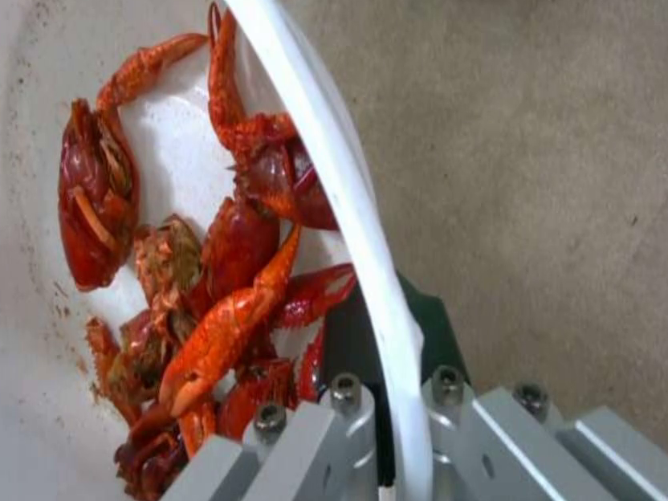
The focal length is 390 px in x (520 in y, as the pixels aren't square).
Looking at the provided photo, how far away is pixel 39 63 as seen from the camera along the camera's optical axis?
17.7cm

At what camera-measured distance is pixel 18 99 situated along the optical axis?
0.179 metres

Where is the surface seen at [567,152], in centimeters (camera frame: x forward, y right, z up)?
(63.3, 38.6, 12.1)

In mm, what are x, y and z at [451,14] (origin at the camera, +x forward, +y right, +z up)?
(686, 208, 312)

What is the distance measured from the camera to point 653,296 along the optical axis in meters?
0.593

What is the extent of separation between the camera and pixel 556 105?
24.92 inches

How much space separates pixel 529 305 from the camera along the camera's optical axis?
0.686m

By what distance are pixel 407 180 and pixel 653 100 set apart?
0.392m

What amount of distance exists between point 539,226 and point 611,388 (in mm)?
232

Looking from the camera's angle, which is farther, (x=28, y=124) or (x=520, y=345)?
(x=520, y=345)

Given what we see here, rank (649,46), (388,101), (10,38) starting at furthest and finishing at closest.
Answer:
(388,101) → (649,46) → (10,38)

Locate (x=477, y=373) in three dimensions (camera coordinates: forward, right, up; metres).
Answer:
(0.743, 0.277, -0.178)

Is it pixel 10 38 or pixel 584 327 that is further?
pixel 584 327

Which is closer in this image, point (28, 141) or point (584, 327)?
point (28, 141)

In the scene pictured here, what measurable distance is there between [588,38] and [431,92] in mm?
251

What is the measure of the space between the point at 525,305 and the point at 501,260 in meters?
0.073

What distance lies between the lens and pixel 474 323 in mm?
736

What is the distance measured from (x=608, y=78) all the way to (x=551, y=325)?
312mm

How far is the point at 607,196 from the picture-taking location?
61.0cm

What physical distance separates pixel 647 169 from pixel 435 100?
13.49 inches

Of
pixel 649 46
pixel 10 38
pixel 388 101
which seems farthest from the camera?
pixel 388 101

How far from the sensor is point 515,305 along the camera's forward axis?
69.7cm

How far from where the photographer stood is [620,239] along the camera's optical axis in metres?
0.607
